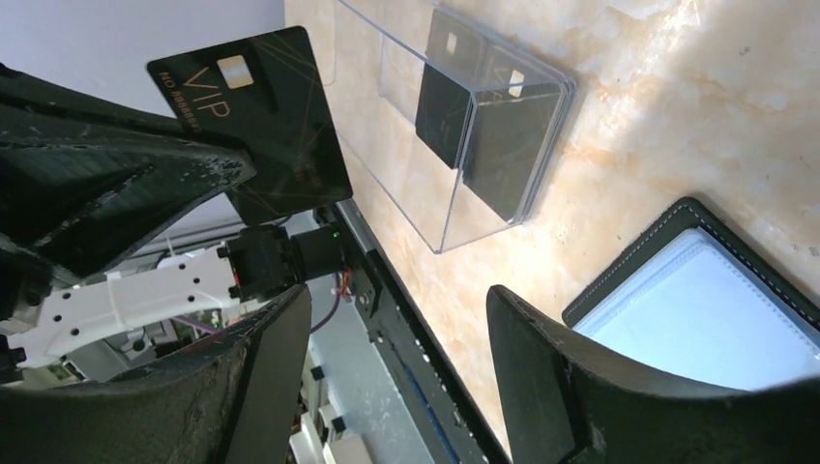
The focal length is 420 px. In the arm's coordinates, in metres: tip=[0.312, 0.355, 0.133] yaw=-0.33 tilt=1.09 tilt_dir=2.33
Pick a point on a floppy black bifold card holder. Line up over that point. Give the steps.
Floppy black bifold card holder: pixel (688, 215)
Going straight down, the gripper lands at: (607, 226)
Offset right in the picture ≈ 0.037 m
Offset up in the picture ≈ 0.020 m
Picture right, in the arm's axes = (cos(yaw), sin(yaw)) = (cos(-0.33), sin(-0.33)) = (0.946, -0.324)
Picture up, in the arm's axes = (-sin(yaw), cos(yaw)) = (0.324, 0.946)
Move = offset right × picture right + offset up × picture up = 0.037 × (0.946, -0.324) + 0.020 × (0.324, 0.946) = (0.041, 0.007) m
Target = tip + move = (0.312, 0.355) + (0.041, 0.007) = (0.353, 0.362) m
Length of the move = √(0.041² + 0.007²) = 0.042 m
Lined up to begin with (within 0.02 m)? 0.042 ≥ 0.02, so no
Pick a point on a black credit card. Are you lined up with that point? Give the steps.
Black credit card: pixel (240, 87)
Going straight down, the gripper lands at: (607, 226)
Offset right in the picture ≈ -0.055 m
Offset up in the picture ≈ 0.066 m
Picture right, in the arm's axes = (cos(yaw), sin(yaw)) = (cos(-0.33), sin(-0.33)) = (0.946, -0.324)
Picture up, in the arm's axes = (-sin(yaw), cos(yaw)) = (0.324, 0.946)
Move = offset right × picture right + offset up × picture up = -0.055 × (0.946, -0.324) + 0.066 × (0.324, 0.946) = (-0.031, 0.080) m
Target = tip + move = (0.312, 0.355) + (-0.031, 0.080) = (0.281, 0.435) m
Length of the move = √((-0.031)² + 0.080²) = 0.086 m
Lined up (within 0.02 m)? 0.086 ≥ 0.02, so no
